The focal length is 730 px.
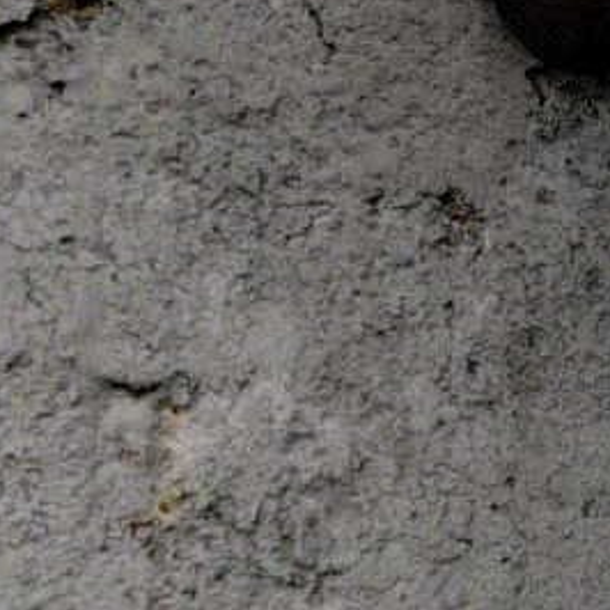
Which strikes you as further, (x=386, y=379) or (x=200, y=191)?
(x=386, y=379)

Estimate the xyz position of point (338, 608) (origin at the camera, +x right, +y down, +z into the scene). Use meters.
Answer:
(0.07, 0.64, 1.59)

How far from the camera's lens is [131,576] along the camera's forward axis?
4.65ft

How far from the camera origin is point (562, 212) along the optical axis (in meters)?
2.02

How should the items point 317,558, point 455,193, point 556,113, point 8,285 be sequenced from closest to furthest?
point 8,285 < point 317,558 < point 455,193 < point 556,113

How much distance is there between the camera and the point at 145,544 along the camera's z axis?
1.44 metres

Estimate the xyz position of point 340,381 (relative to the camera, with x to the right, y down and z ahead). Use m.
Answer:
(0.08, 0.17, 1.66)

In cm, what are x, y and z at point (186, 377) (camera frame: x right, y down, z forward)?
(-25, 15, 152)

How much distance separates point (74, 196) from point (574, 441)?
53.6 inches

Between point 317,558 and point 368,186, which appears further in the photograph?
point 368,186

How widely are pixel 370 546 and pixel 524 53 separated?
54.1 inches

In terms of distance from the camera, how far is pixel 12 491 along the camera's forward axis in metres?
1.35

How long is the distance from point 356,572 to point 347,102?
1.09 meters

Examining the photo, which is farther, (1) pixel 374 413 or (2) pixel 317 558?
(1) pixel 374 413

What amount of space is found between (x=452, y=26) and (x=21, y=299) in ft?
4.32

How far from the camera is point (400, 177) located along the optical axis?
1814 millimetres

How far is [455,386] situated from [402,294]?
255mm

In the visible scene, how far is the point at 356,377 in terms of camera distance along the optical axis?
1.68 m

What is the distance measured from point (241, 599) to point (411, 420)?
55 centimetres

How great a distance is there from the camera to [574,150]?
207 cm

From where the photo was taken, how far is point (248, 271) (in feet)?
5.28

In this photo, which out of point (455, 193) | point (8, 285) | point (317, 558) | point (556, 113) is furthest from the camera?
point (556, 113)

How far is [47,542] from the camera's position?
1362 millimetres
